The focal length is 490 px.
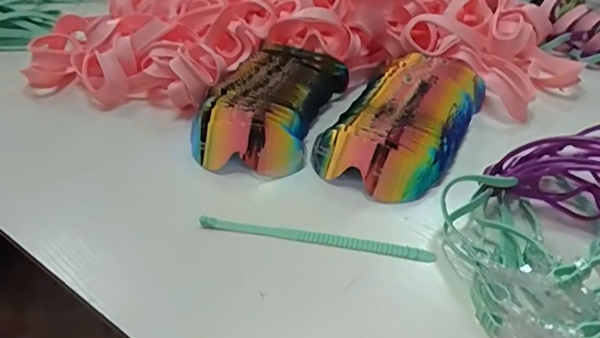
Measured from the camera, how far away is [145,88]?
62.8 centimetres

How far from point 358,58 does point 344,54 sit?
0.020 metres

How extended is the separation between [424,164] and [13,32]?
2.116ft

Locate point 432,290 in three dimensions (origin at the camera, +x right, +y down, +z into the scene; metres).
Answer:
(0.115, 0.106, 0.424)

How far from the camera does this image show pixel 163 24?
662 millimetres

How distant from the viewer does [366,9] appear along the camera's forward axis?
0.651m

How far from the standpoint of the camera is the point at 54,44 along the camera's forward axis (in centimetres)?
70.1

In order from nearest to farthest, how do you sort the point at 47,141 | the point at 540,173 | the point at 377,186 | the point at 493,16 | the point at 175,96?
the point at 540,173
the point at 377,186
the point at 175,96
the point at 493,16
the point at 47,141

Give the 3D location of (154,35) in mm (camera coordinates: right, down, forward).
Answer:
(-192, -176, 643)

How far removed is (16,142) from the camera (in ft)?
2.498

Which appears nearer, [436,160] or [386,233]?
[386,233]

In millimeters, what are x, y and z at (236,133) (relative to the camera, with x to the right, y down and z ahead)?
(-65, -36, 503)

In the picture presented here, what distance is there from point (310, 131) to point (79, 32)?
371 mm

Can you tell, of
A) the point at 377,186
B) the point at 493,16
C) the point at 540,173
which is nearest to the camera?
the point at 540,173

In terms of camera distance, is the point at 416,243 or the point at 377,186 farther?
the point at 377,186

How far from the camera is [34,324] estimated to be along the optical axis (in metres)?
1.141

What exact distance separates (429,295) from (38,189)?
0.693m

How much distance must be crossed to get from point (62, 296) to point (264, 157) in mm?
797

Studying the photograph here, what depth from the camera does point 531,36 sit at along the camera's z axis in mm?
664

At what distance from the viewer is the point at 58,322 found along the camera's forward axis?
3.756 ft

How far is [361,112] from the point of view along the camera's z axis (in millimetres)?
537

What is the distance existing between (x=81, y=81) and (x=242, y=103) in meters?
0.255
